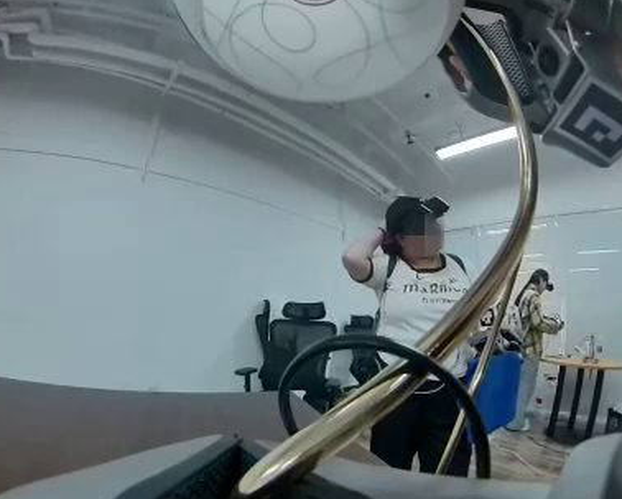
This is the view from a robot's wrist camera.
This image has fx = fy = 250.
Prompt: closest to cam between the spot at pixel x=372, y=153 and the spot at pixel x=213, y=345?
Response: The spot at pixel x=213, y=345 is the nearer one.

Prompt: which of the spot at pixel x=237, y=338 and the spot at pixel x=339, y=223 does the camera see from farther away
Response: The more distant is the spot at pixel x=339, y=223.

Prompt: Estimate the camera's range to the spot at pixel x=158, y=412. Report lengths in feet.
Response: Maybe 1.3 ft.

Prompt: quick q: the spot at pixel x=318, y=246 farther from cam than the spot at pixel x=160, y=252?
Response: yes

